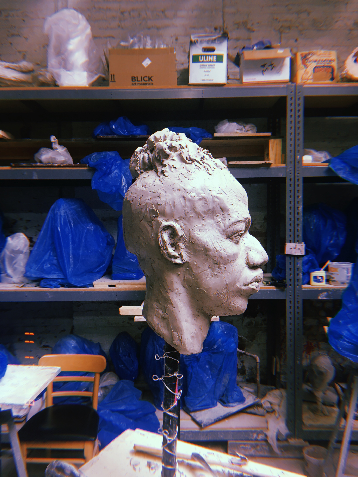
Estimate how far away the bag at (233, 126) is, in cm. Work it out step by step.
Endpoints: (214, 127), (256, 128)
Real span ≈ 31.1 cm
Span in the image = √((256 − 214)² + (128 − 127)²) = 42 px
Focal length ≈ 400 px
Distance = focal length × real span / span in the image = 400 × 31.1 / 42 = 296.2 cm
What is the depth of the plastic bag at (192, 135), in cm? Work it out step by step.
Endpoints: (167, 127), (212, 137)
Real span ≈ 32.9 cm
Span in the image = √((212 − 167)² + (137 − 127)²) = 46 px
Distance = focal length × real span / span in the image = 400 × 32.9 / 46 = 286.1 cm
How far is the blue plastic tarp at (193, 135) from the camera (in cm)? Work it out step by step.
Endpoints: (167, 127), (212, 137)
Real span ≈ 33.1 cm
Span in the image = √((212 − 167)² + (137 − 127)²) = 46 px
Distance = focal length × real span / span in the image = 400 × 33.1 / 46 = 287.8 cm
